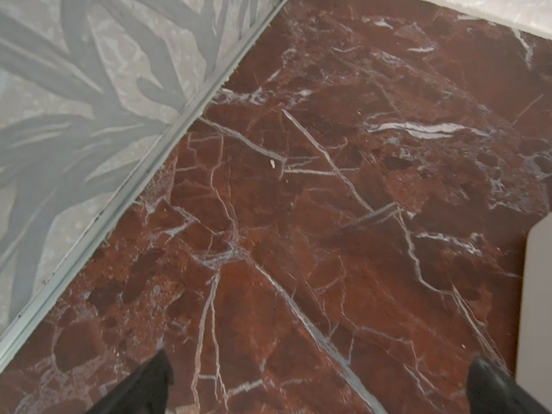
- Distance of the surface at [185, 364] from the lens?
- 242 millimeters
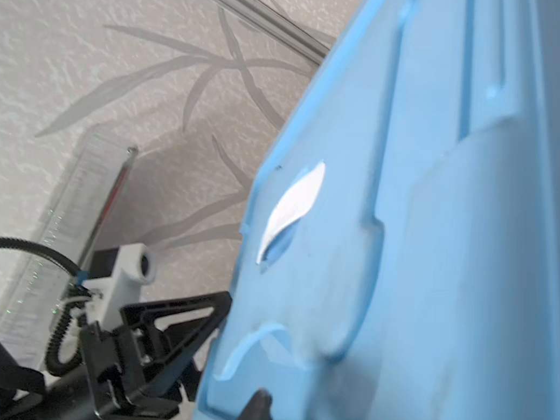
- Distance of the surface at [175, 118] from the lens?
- 675 millimeters
